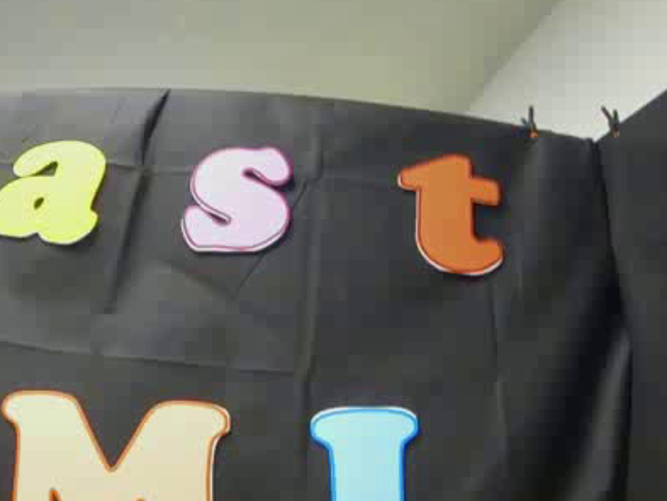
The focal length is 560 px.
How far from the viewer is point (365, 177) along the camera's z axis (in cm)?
102.5

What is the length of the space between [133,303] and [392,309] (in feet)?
1.410

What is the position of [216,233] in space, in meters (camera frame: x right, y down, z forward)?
(-0.203, -0.037, 0.928)

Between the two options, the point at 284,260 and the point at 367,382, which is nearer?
the point at 367,382

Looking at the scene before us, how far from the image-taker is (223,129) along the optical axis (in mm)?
1060

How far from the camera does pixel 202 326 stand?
0.836m

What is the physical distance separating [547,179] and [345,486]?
0.789 meters

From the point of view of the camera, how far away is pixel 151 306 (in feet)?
2.761

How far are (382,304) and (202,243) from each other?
32.8 centimetres

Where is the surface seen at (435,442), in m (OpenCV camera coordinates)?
(0.155, 0.331, 0.771)

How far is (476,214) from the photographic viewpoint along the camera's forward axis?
1010 millimetres

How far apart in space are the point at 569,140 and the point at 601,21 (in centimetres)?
92.5

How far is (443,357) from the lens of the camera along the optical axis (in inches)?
33.54

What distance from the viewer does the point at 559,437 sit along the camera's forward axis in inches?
30.67

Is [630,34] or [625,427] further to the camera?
[630,34]

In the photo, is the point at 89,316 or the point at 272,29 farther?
the point at 272,29

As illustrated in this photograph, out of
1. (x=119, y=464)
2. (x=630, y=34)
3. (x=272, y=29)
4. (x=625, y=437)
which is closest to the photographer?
(x=119, y=464)

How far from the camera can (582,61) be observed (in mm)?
1701

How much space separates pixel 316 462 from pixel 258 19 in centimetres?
225.3

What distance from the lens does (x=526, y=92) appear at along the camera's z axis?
6.894 feet

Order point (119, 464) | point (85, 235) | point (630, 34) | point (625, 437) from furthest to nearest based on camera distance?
point (630, 34)
point (85, 235)
point (625, 437)
point (119, 464)

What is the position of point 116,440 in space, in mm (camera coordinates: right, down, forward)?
(-328, 305, 711)

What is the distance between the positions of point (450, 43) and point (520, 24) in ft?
1.161
